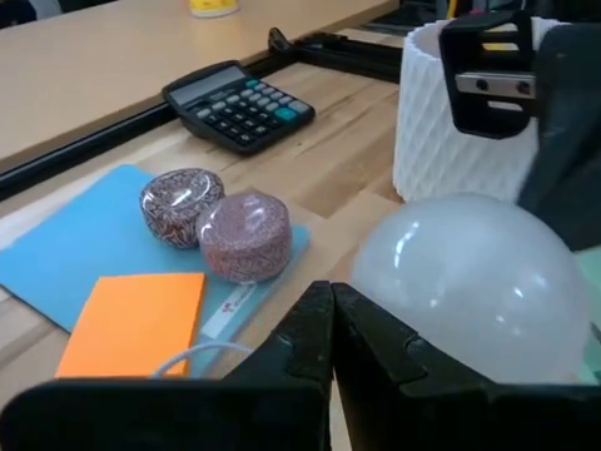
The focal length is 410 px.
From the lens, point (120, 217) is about 33.6 centimeters away.
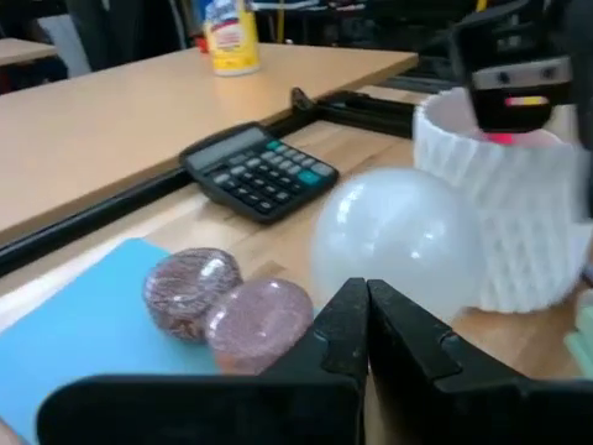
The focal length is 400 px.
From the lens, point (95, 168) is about 54.0 centimeters away.
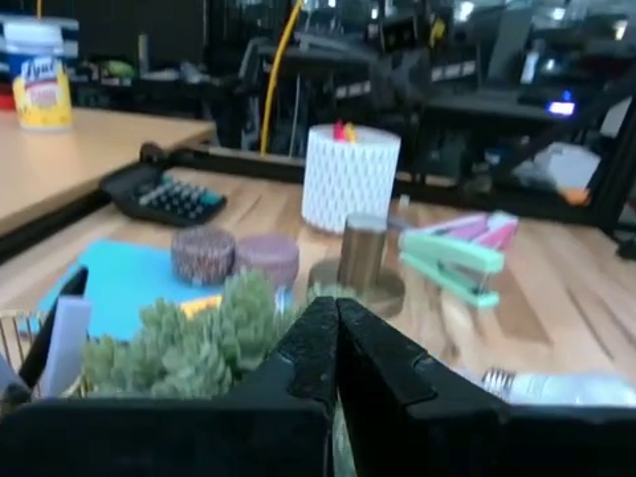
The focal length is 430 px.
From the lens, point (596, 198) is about 70.4 centimeters away.
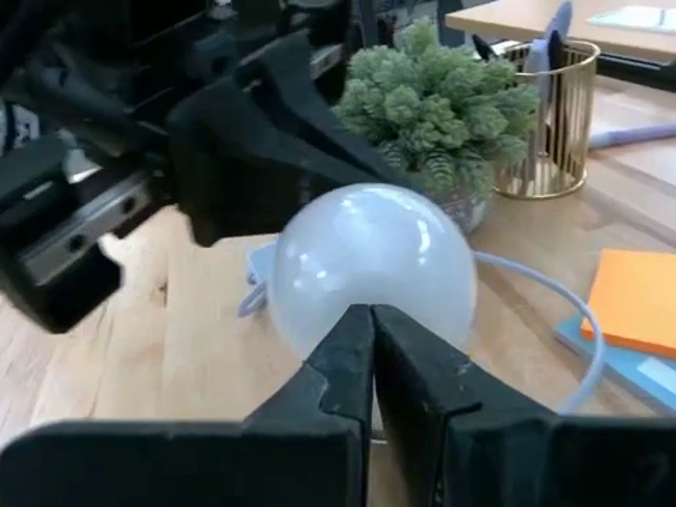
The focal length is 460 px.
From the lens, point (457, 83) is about 27.3 centimeters away.
